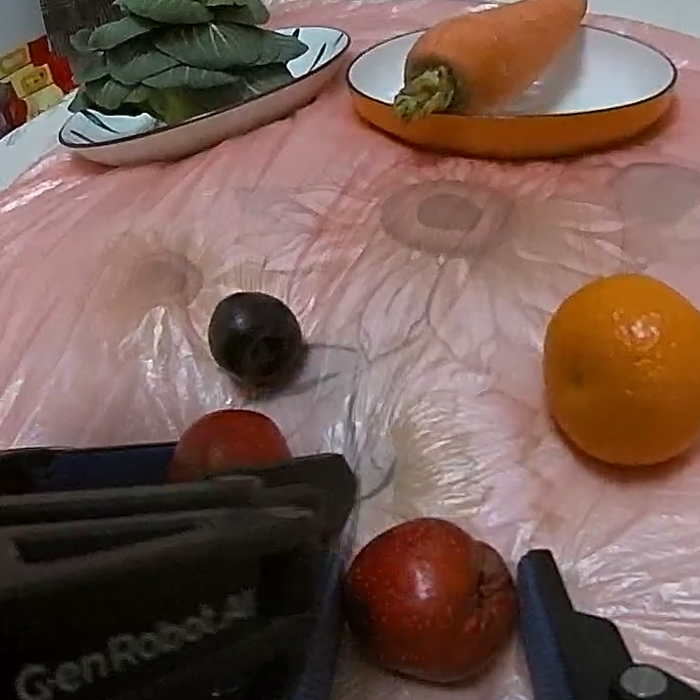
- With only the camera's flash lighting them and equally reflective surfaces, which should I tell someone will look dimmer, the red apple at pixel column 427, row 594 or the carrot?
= the carrot
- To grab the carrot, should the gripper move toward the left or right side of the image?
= right
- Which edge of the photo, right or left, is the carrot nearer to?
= right
